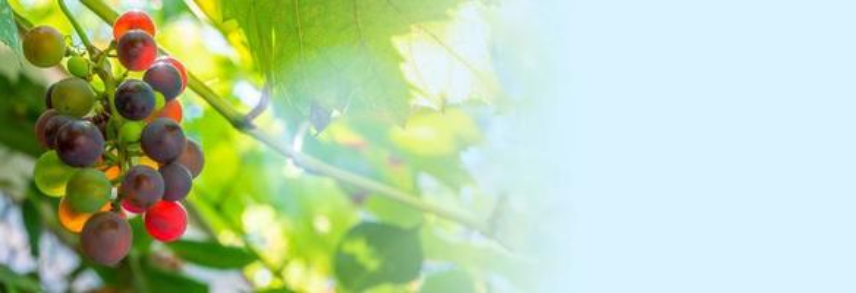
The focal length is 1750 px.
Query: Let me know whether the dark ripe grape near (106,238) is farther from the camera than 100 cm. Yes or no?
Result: no
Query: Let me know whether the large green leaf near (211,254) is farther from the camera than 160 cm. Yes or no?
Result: no
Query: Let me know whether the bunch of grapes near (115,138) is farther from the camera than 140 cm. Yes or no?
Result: no
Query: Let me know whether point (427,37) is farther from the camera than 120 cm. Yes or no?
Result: no
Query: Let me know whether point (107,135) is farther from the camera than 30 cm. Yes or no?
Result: yes
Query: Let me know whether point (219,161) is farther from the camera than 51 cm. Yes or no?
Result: yes
